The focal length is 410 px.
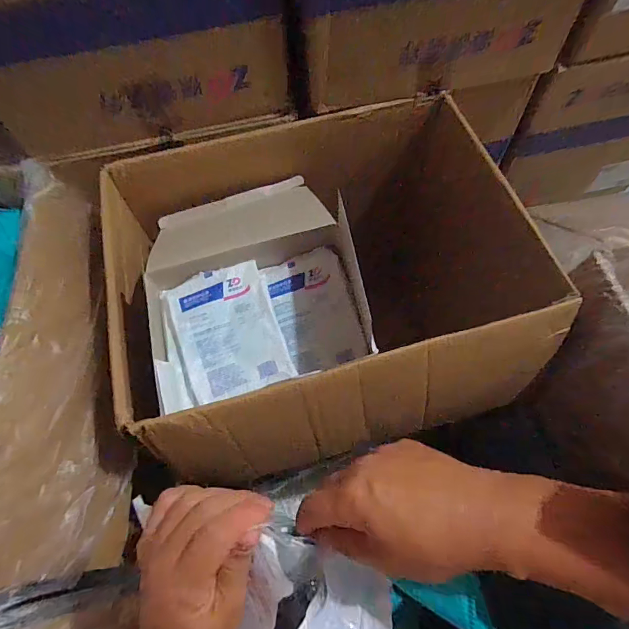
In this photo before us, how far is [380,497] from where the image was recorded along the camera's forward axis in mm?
225

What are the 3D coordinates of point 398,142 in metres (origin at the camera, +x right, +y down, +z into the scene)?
(0.144, -0.294, 0.695)

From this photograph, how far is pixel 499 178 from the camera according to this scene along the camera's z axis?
576mm

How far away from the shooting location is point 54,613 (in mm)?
407

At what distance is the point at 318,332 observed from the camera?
558 millimetres

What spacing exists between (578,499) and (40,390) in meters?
0.539

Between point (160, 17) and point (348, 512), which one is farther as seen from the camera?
point (160, 17)

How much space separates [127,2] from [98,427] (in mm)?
549

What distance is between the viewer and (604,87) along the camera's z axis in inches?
31.05

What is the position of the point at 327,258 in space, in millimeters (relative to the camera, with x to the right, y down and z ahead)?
(19, -80, 579)

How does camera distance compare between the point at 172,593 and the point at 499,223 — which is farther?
the point at 499,223

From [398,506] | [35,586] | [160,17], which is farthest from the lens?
[160,17]

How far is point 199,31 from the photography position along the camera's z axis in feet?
1.843

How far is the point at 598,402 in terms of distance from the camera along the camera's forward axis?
49.8 centimetres

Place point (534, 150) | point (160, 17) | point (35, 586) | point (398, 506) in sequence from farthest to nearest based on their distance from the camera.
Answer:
point (534, 150) → point (160, 17) → point (35, 586) → point (398, 506)

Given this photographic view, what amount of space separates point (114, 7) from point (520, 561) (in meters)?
0.705

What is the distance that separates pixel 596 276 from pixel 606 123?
0.578 m

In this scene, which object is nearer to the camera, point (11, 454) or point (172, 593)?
point (172, 593)

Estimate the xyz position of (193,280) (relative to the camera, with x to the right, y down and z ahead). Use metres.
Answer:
(-0.166, -0.047, 0.558)

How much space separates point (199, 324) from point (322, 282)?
17.6 cm

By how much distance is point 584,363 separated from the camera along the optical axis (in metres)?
0.516

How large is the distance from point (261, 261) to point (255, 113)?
0.245 metres

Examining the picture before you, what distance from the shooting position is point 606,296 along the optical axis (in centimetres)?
49.0
